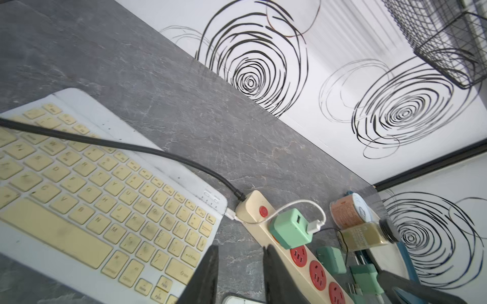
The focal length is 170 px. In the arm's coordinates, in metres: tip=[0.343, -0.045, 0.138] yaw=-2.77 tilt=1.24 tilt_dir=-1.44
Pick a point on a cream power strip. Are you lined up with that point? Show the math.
Cream power strip: at (318, 286)
Spot straight below the gripper: (169, 275)
Gap right in the image ≈ 0.214 m
Gap up in the image ≈ -0.003 m
Image right, in the arm's axes = (cos(yaw), sin(yaw)) = (cos(-2.77), sin(-2.77)) = (-0.932, -0.363)
Image up, in the arm's axes = (-sin(yaw), cos(yaw)) = (0.363, -0.932)
Move = gap right · image right + gap up · image up = 0.214 · (-0.932, -0.363) + (-0.003) · (0.363, -0.932) = (-0.201, -0.075) m
Target = tip + move = (0.343, -0.045) + (-0.201, -0.075) = (0.142, -0.120) m
Distance to move = √((-0.201)² + (-0.075)²) = 0.215 m
Lined up (within 0.02 m)? 0.215 ≥ 0.02, so no
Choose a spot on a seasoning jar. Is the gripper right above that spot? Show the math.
Seasoning jar: at (366, 235)
Spot straight below the gripper: (169, 275)
Gap right in the image ≈ 0.367 m
Gap up in the image ≈ 0.081 m
Image right, in the arm's axes = (cos(yaw), sin(yaw)) = (cos(-2.77), sin(-2.77)) = (-0.932, -0.363)
Image up, in the arm's axes = (-sin(yaw), cos(yaw)) = (0.363, -0.932)
Move = gap right · image right + gap up · image up = 0.367 · (-0.932, -0.363) + 0.081 · (0.363, -0.932) = (-0.313, -0.209) m
Target = tip + move = (0.343, -0.045) + (-0.313, -0.209) = (0.030, -0.254) m
Distance to move = √((-0.313)² + (-0.209)²) = 0.376 m
Lined up (within 0.02 m)? 0.376 ≥ 0.02, so no
